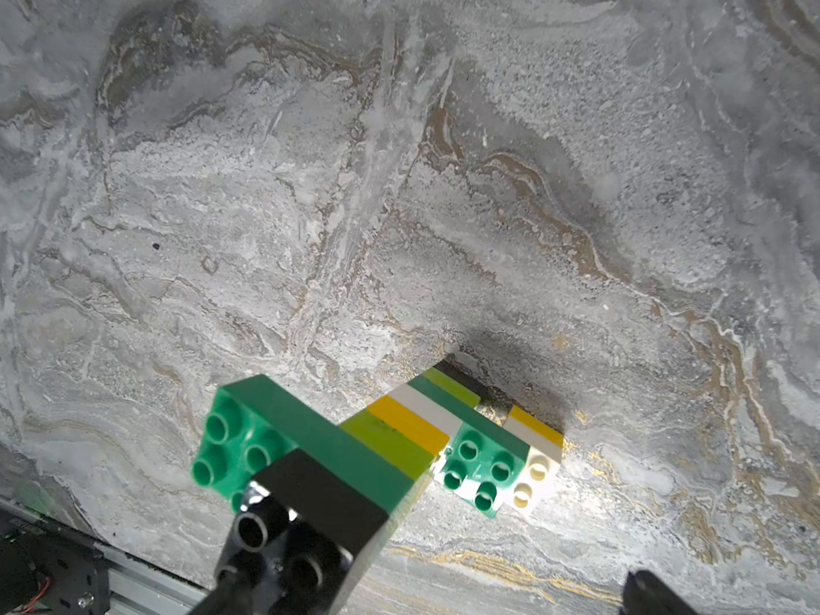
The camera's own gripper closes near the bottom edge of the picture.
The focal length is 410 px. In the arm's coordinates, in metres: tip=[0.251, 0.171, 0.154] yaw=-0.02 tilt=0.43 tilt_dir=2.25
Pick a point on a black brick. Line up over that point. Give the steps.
Black brick: pixel (317, 505)
Where the gripper would land: (507, 451)
Offset right in the picture: about -0.039 m
Offset up in the picture: about 0.011 m (measured parallel to the ground, though from here the point appears below the landing spot)
Picture right, in the arm's axes = (cos(yaw), sin(yaw)) = (cos(-0.02), sin(-0.02)) = (1.000, -0.020)
Picture up, in the arm's axes = (-sin(yaw), cos(yaw)) = (0.020, 1.000)
Move = offset right * picture right + offset up * picture up = -0.039 * (1.000, -0.020) + 0.011 * (0.020, 1.000) = (-0.039, 0.012) m
Goal = tip + move = (0.251, 0.171) + (-0.039, 0.012) = (0.212, 0.183) m
Distance to move = sqrt((-0.039)^2 + 0.012^2) = 0.041 m
Already lined up (within 0.02 m)? 0.041 >= 0.02, so no
